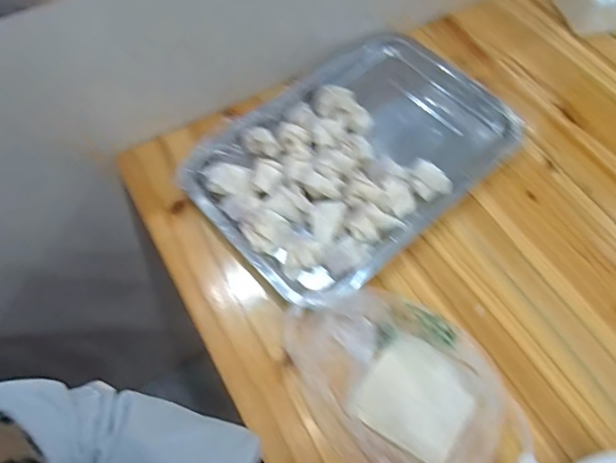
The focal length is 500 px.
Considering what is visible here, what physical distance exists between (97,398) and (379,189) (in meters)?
0.282

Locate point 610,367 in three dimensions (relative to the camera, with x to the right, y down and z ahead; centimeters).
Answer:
(24.8, 11.2, 41.0)

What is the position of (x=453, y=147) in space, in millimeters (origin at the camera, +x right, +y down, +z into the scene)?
(145, -84, 500)

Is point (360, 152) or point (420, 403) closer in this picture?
point (420, 403)

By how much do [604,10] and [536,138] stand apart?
0.190 meters

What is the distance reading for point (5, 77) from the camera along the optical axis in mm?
396

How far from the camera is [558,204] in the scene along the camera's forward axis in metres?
0.483

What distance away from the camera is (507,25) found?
23.31 inches

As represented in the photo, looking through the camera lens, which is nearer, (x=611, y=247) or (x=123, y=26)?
(x=123, y=26)

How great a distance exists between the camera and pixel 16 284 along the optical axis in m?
0.593

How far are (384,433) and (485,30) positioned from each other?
0.467 m

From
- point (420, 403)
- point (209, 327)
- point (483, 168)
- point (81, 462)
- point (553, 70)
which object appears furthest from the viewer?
point (553, 70)

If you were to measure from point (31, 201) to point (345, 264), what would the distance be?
1.049 ft

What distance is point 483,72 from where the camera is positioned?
56.0cm

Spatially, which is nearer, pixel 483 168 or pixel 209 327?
pixel 209 327

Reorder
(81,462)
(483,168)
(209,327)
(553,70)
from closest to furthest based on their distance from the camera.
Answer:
(81,462) < (209,327) < (483,168) < (553,70)

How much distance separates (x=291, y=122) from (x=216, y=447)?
30.8 centimetres

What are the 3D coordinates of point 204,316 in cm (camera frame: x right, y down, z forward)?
(-8.9, 7.3, 43.8)

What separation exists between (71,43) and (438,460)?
1.395 ft

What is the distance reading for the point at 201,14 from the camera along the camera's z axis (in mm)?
444

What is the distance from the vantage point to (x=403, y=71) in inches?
21.08

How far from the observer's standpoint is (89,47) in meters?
0.410

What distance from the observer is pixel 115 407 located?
0.336 metres
